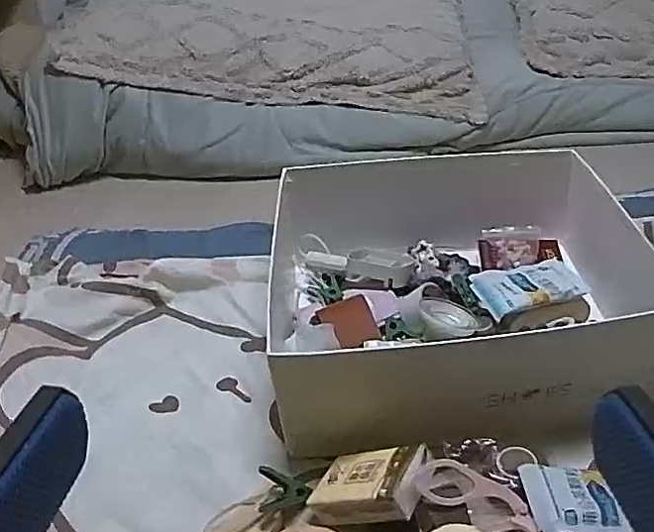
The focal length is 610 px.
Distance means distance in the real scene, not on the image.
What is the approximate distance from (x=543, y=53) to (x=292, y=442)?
806 mm

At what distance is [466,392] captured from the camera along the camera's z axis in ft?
1.36

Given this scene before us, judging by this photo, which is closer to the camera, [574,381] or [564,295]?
[574,381]

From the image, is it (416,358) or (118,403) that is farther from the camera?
(118,403)

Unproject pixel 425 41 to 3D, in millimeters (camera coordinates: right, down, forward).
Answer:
(159, -360, 925)

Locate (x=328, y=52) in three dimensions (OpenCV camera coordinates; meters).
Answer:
(0.002, -0.333, 0.912)

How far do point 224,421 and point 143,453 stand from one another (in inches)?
2.87

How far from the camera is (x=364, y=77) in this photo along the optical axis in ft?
2.97

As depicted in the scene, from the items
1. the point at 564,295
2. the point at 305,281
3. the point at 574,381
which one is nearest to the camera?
the point at 574,381

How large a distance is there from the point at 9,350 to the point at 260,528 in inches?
11.85

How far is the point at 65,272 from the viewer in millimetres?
616

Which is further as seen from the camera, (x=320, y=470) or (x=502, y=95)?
(x=502, y=95)

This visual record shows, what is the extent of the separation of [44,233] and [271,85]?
0.40 meters

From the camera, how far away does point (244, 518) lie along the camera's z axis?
1.280 feet

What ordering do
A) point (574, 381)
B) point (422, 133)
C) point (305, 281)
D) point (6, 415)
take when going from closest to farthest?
point (574, 381), point (6, 415), point (305, 281), point (422, 133)

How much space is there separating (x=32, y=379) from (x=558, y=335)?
0.44 meters

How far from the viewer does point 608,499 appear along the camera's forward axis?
1.152 ft

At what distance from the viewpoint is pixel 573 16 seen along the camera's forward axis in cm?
94.2

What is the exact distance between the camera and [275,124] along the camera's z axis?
0.89m

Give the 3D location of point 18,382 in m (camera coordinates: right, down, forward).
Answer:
(-0.278, 0.110, 0.495)

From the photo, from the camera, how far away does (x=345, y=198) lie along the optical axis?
24.31 inches

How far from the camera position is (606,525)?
331mm

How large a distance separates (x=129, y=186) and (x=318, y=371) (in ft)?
1.94
